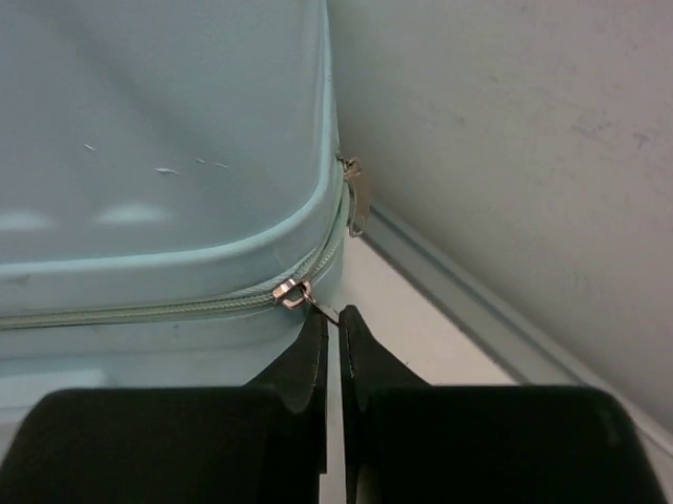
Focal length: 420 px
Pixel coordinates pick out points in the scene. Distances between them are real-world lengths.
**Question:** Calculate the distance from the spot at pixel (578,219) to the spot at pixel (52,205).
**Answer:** About 25.9 centimeters

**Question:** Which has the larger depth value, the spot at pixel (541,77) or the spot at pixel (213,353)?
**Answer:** The spot at pixel (541,77)

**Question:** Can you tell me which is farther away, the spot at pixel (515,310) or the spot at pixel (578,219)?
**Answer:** The spot at pixel (515,310)

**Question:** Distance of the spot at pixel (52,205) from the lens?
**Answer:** About 11.9 centimeters

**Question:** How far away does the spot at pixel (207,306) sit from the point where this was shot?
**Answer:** About 13.6 centimeters

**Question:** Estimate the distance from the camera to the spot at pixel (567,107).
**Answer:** About 22.2 centimeters

